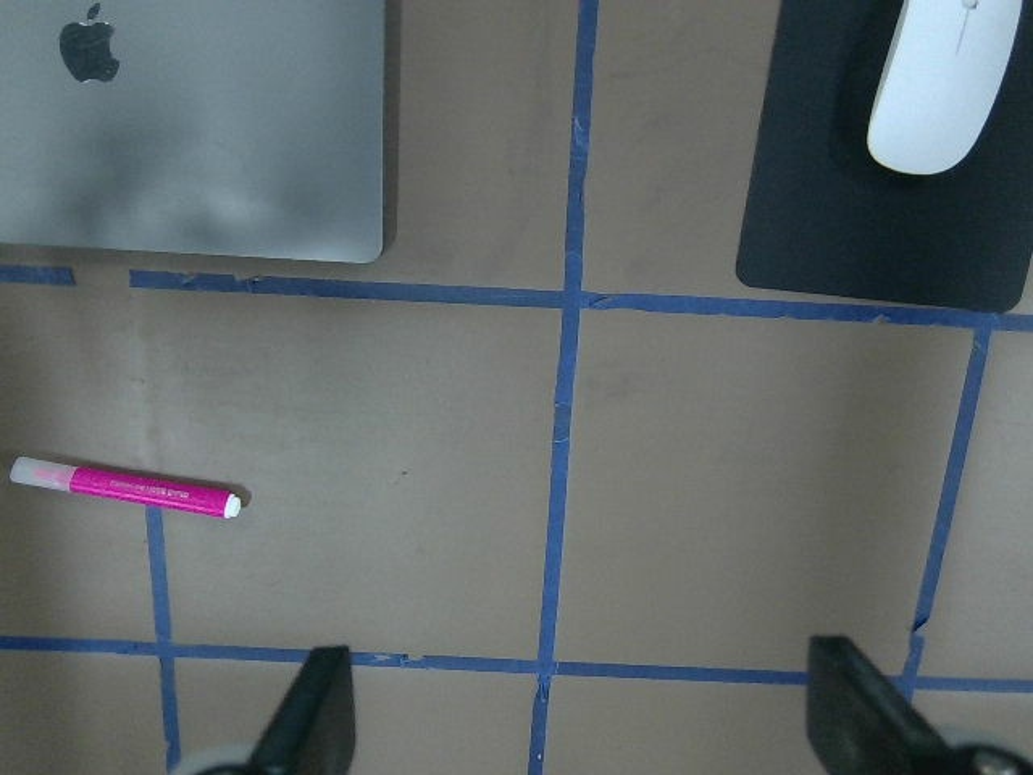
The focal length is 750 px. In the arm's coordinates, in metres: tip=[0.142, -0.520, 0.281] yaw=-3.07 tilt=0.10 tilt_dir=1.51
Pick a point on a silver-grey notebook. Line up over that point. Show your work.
Silver-grey notebook: at (170, 125)
Where the gripper would land: (547, 393)
Error right in the image ≈ -0.197 m
Error up in the image ≈ 0.151 m
Image right, in the arm's axes = (cos(yaw), sin(yaw)) = (cos(-3.07), sin(-3.07)) = (-0.997, -0.072)
Image up, in the arm's axes = (-sin(yaw), cos(yaw)) = (0.072, -0.997)
Move = error right × image right + error up × image up = -0.197 × (-0.997, -0.072) + 0.151 × (0.072, -0.997) = (0.207, -0.136) m
Goal = tip + move = (0.142, -0.520) + (0.207, -0.136) = (0.349, -0.656) m
Length of the move = √(0.207² + (-0.136)²) = 0.248 m
Already lined up (within 0.02 m)? 0.248 ≥ 0.02, so no
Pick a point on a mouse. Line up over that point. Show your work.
Mouse: at (953, 47)
Where the gripper would land: (547, 393)
Error right in the image ≈ 0.209 m
Error up in the image ≈ 0.182 m
Image right, in the arm's axes = (cos(yaw), sin(yaw)) = (cos(-3.07), sin(-3.07)) = (-0.997, -0.072)
Image up, in the arm's axes = (-sin(yaw), cos(yaw)) = (0.072, -0.997)
Move = error right × image right + error up × image up = 0.209 × (-0.997, -0.072) + 0.182 × (0.072, -0.997) = (-0.195, -0.197) m
Goal = tip + move = (0.142, -0.520) + (-0.195, -0.197) = (-0.053, -0.717) m
Length of the move = √((-0.195)² + (-0.197)²) = 0.277 m
Already lined up (within 0.02 m)? 0.277 ≥ 0.02, so no
